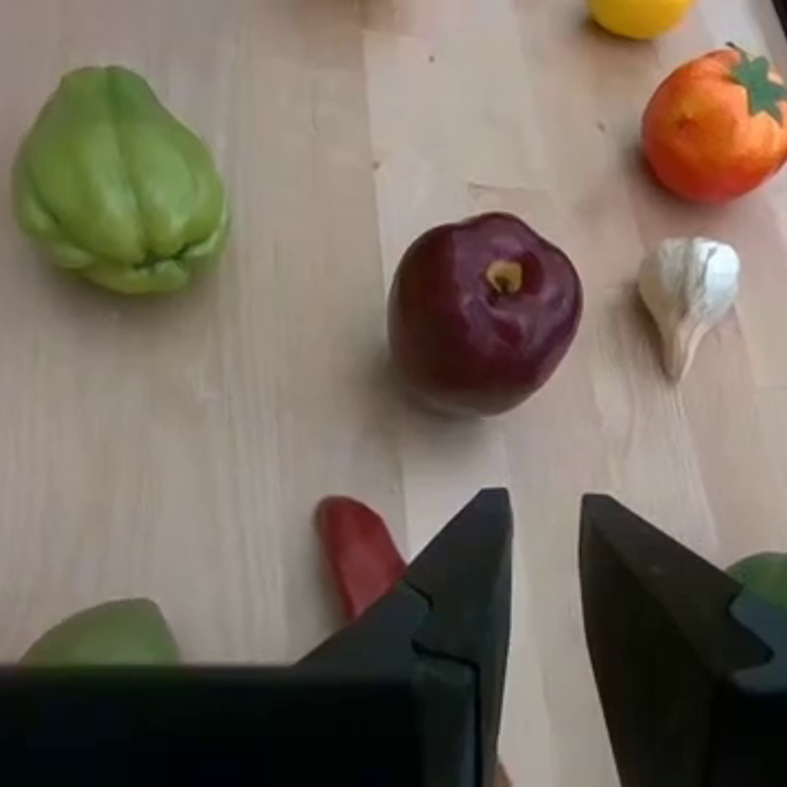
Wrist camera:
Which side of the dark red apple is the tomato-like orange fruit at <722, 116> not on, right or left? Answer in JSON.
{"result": "left"}

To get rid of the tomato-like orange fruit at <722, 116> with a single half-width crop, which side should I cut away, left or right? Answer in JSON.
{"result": "right"}

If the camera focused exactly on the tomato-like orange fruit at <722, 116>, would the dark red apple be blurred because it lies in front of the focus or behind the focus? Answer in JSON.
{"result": "in front of the focus"}

